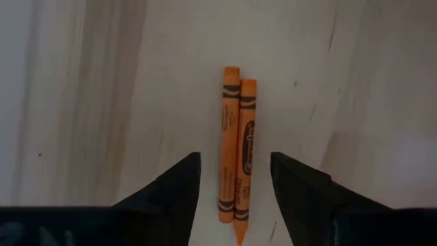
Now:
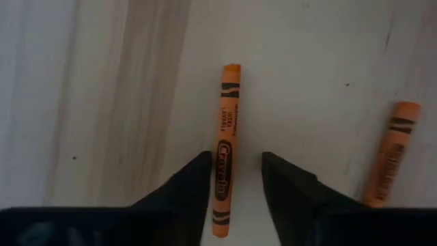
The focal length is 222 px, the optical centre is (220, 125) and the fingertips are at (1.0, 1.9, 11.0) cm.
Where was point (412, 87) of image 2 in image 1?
[352, 84]
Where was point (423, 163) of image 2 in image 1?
[359, 154]
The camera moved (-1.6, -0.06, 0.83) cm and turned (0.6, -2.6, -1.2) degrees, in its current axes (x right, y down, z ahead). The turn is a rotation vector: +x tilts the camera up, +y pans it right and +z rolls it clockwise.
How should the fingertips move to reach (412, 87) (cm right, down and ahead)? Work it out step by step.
Match in image 1: (352, 84)
Lens distortion: small
Without the rotation = (352, 84) rotated by (-0.6, 2.6, 1.2) degrees = (367, 88)
Shift in x = 367 - 412 = -45 px
Pixels from centre = 367 - 220 = 147 px
Depth = (focal length * move right - pixels from centre * move ahead) / shift = (222 * (-1.6) - 147 * 0.83) / (-45) = (-355.2 - 122.01) / (-45) = -477.21 / (-45) = 10.6 cm
Right of the camera = (x - centre x) * depth / focal length = (412 - 220) * 10.6 / 222 = 9.2 cm
Down from the camera = (y - centre y) * depth / focal length = (87 - 125) * 10.6 / 222 = -1.8 cm
From the fingertips = (right, down, depth) - fingertips = (9.2, -1.8, 10.6) - (1.0, 1.9, 11.0) = (8.2, -3.7, -0.4) cm
Would the fingertips close on that exact spot? no
